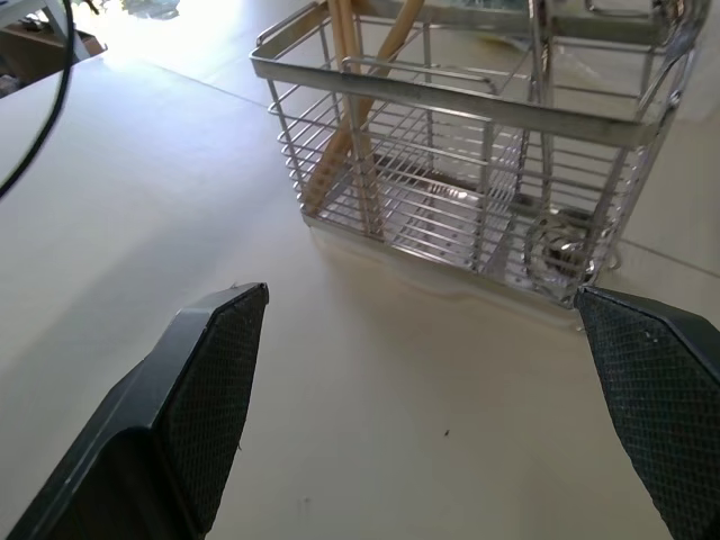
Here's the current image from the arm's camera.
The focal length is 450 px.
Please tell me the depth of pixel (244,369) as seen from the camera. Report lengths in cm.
approx. 8.7 centimetres
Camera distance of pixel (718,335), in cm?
approx. 7.0 centimetres
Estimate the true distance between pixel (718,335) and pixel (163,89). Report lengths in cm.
approx. 62.2 centimetres
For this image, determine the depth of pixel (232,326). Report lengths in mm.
approx. 80 millimetres
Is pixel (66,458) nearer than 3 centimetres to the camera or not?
no
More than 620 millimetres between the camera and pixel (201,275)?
no
